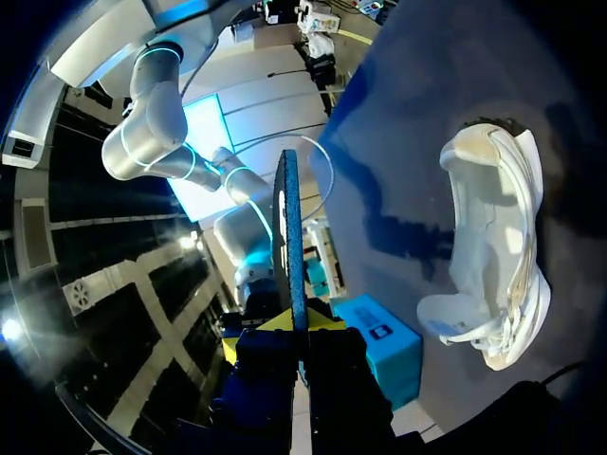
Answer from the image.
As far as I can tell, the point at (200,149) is one hundred thirty-seven centimetres from the camera.
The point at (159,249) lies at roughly three hundred eighty-four centimetres from the camera.
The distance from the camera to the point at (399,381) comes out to thirty-eight centimetres.
